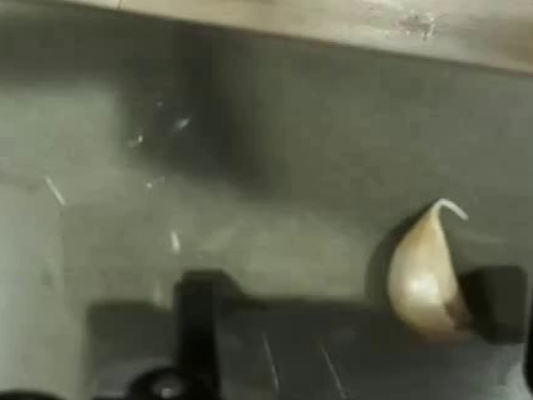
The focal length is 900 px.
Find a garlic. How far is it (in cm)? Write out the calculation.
Pixel: (423, 284)
Endpoints: (426, 209), (430, 337)
Size in the image = √((430 − 426)² + (337 − 209)²) = 128 px
Real size ≈ 2.5 cm
Distance from the camera = focal length × real size ÷ size in the image = 900 × 2.5 ÷ 128 = 17.6 cm
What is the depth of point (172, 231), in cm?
16.8
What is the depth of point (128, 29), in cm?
15.7
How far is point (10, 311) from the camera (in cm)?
17.1
